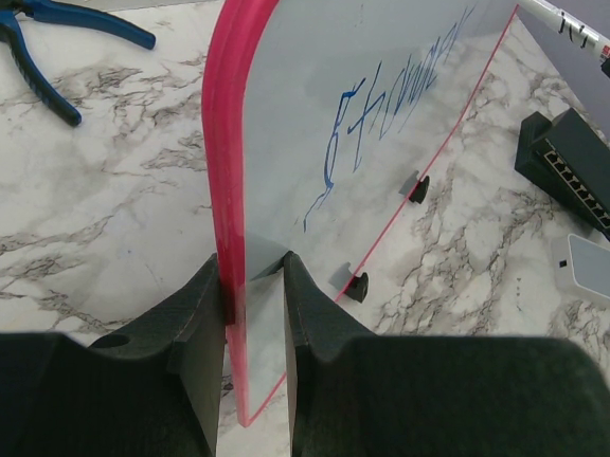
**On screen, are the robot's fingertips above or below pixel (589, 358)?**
above

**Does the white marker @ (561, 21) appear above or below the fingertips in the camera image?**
above

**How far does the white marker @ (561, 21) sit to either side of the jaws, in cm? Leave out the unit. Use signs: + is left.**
-16.9

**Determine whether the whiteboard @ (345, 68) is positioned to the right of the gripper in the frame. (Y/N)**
Y

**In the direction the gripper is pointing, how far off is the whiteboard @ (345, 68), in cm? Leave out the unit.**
1.3

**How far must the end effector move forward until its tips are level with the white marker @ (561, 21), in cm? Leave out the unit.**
14.9

